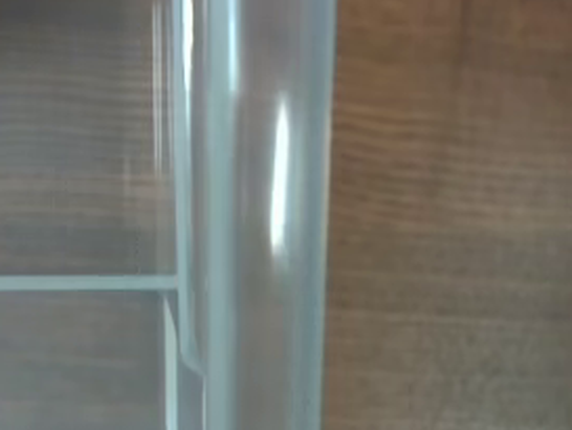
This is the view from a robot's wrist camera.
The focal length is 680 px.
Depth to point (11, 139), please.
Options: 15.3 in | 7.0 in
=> 7.0 in
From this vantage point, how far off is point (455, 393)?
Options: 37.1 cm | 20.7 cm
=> 20.7 cm
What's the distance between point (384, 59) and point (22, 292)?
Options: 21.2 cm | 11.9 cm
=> 11.9 cm
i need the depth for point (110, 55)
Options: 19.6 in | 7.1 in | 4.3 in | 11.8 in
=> 7.1 in
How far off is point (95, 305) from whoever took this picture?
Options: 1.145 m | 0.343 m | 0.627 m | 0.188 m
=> 0.188 m
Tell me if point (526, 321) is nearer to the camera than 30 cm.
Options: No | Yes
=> Yes
